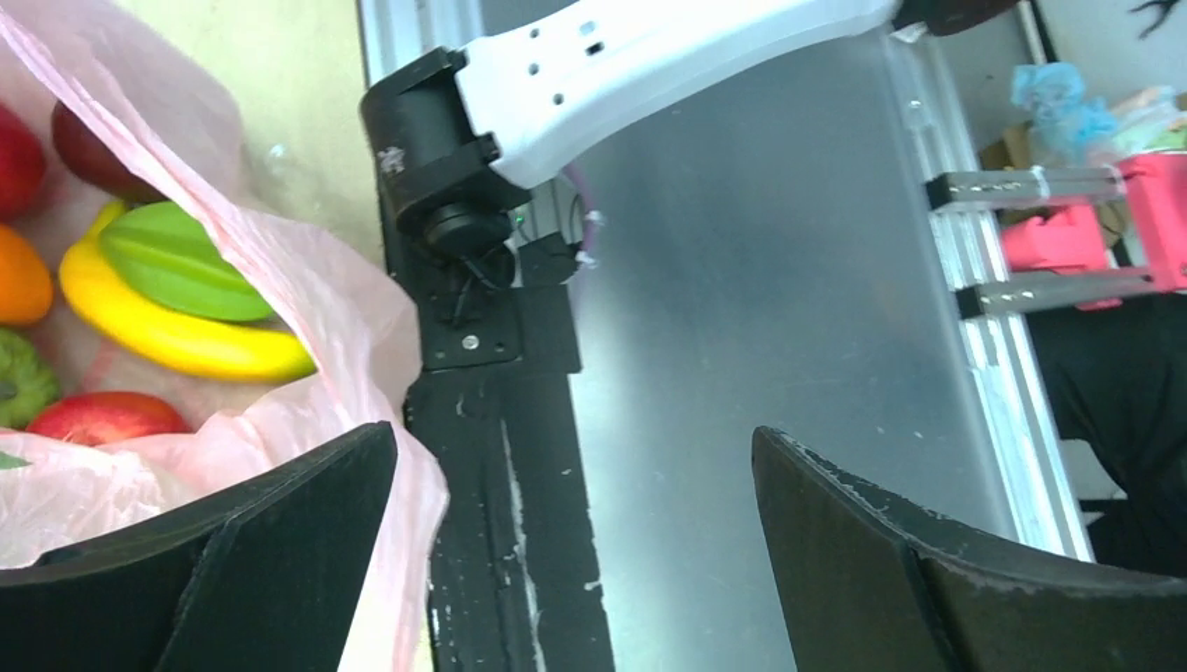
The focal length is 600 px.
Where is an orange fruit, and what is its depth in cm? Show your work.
Position in the image: (27, 286)
Opposite edges: (26, 240), (26, 325)
Size in the image = 325 - 240 = 85 px
True size ≈ 4.5 cm
Depth = focal length · true size / size in the image = 600 · 4.5 / 85 = 31.8 cm
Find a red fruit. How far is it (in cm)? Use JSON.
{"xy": [97, 419], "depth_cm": 29.4}
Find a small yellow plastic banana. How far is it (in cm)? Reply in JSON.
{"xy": [207, 349], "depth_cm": 33.7}
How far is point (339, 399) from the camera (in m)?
0.203
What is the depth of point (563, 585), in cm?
40.0
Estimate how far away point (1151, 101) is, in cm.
167.9
